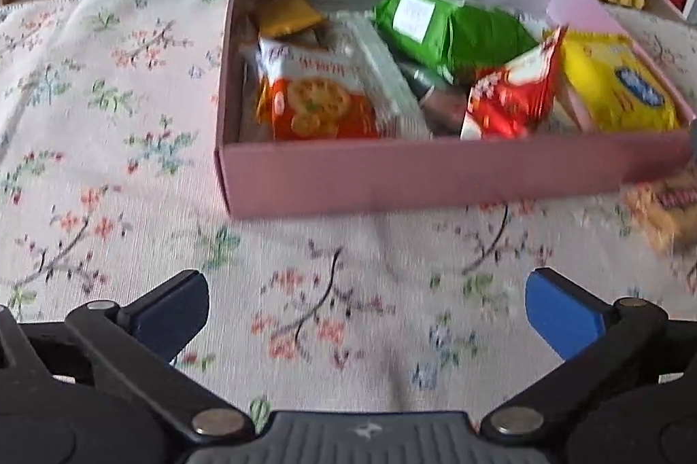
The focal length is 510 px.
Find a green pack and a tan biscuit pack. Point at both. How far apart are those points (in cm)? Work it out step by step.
Green pack: pixel (453, 29), depth: about 24.0 cm
Tan biscuit pack: pixel (672, 208), depth: about 22.3 cm
Gap across the image: about 14.4 cm
Depth gap = 24.0 - 22.3 = 1.7 cm
Straight-line distance = sqrt(gap across the image^2 + depth gap^2) = sqrt(14.4^2 + 1.7^2) = 14.5 cm
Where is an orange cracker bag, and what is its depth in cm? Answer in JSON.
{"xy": [314, 104], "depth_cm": 20.9}
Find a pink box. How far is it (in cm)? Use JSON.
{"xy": [438, 174], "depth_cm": 21.6}
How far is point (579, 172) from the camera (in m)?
0.233
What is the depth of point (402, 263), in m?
0.213
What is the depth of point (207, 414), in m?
0.061
